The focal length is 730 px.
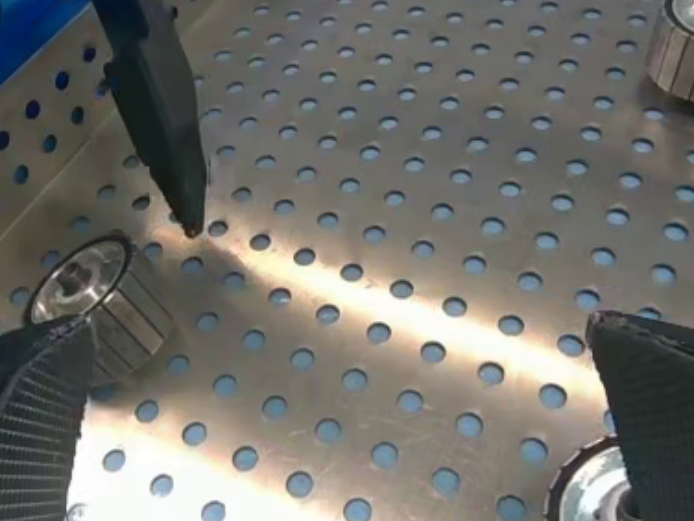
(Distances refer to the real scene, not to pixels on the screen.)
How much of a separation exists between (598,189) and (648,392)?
156mm

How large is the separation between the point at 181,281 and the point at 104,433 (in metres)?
0.05

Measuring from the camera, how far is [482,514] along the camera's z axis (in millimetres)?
177

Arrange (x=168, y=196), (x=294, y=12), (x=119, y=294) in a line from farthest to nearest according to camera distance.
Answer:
(x=294, y=12) → (x=168, y=196) → (x=119, y=294)

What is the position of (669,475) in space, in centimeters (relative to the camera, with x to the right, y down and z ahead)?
(3.7, 2.5, 8.9)

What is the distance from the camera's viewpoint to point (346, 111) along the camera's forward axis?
0.27 metres

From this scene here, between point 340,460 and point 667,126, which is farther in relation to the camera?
point 667,126

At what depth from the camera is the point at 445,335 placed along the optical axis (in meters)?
0.21

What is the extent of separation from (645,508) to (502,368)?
0.11 metres

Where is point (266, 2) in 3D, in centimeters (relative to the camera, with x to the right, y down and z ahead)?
(-3.6, -11.4, 31.8)

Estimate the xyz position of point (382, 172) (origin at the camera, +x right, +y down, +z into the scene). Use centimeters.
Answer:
(1.1, -3.0, 24.9)

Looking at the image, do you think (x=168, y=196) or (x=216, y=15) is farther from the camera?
(x=216, y=15)

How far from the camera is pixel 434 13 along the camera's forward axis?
0.30 meters

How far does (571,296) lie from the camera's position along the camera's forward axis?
0.21 m

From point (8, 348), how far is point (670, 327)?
8.0 centimetres

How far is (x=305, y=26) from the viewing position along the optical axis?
1.003ft

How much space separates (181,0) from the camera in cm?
29.9

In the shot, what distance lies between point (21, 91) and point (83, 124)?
0.118ft

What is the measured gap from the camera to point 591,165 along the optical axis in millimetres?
246

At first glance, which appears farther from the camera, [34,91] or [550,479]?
[34,91]

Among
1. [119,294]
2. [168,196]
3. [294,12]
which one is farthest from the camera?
[294,12]

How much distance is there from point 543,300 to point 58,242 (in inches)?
6.15

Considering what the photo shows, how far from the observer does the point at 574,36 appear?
289 millimetres
